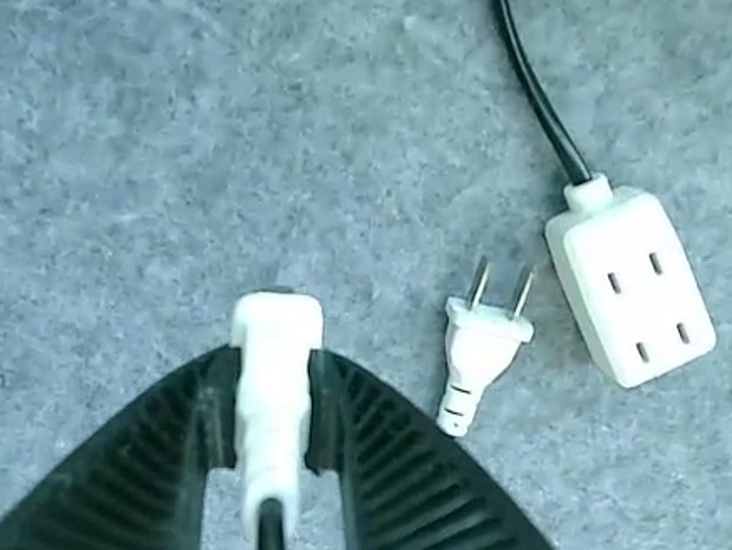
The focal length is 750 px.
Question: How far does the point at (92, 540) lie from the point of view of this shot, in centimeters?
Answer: 8.5 cm

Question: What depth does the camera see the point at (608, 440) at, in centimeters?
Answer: 24.3 cm

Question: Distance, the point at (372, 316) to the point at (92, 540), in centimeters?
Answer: 13.9 cm

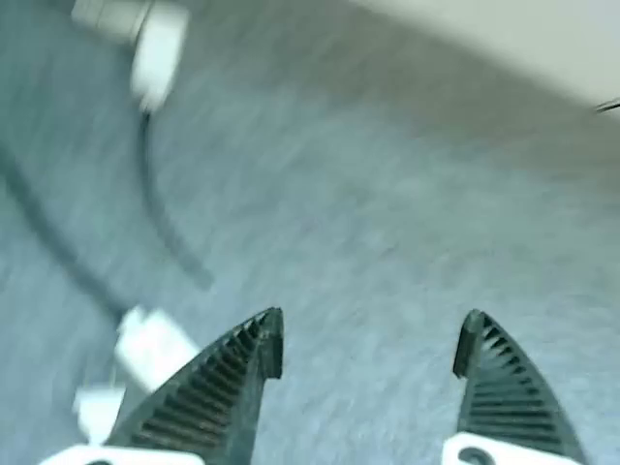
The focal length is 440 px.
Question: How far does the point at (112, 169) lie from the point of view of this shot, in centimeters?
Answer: 26.5 cm

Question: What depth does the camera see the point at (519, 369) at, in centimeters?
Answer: 9.8 cm

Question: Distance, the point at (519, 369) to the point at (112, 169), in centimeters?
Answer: 24.9 cm

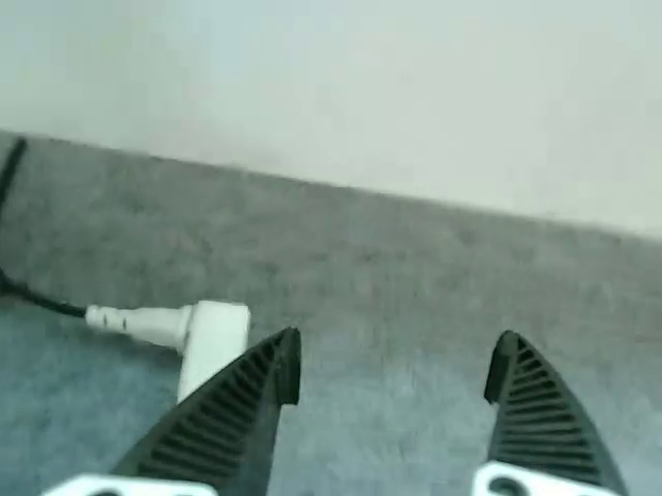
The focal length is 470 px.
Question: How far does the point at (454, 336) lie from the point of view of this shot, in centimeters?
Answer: 24.3 cm

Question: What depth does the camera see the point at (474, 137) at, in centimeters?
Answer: 25.5 cm

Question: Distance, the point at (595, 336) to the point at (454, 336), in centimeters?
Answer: 8.7 cm

